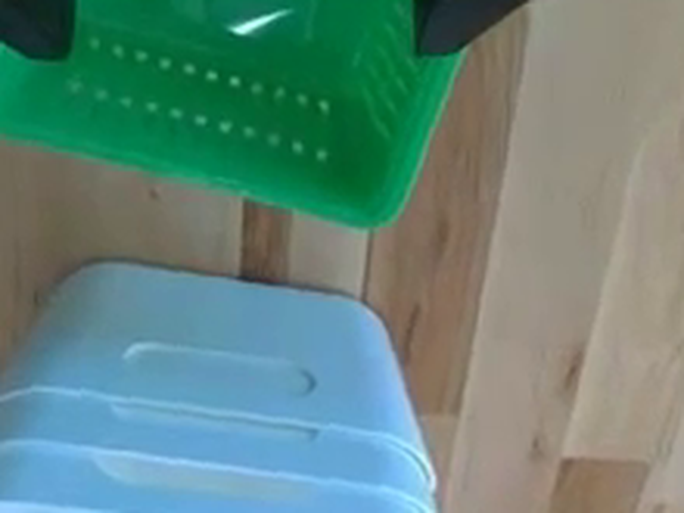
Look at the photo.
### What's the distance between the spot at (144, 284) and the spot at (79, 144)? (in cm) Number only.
9.3

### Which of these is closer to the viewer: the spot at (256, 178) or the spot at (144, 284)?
spot at (256, 178)

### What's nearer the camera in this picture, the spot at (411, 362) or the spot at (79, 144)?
spot at (79, 144)

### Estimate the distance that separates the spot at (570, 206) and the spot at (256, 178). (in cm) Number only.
13.2

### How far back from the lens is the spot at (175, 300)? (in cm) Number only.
33.6

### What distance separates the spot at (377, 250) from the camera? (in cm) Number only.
35.6

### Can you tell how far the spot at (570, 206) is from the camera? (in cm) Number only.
35.0

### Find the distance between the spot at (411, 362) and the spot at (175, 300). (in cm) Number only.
9.6

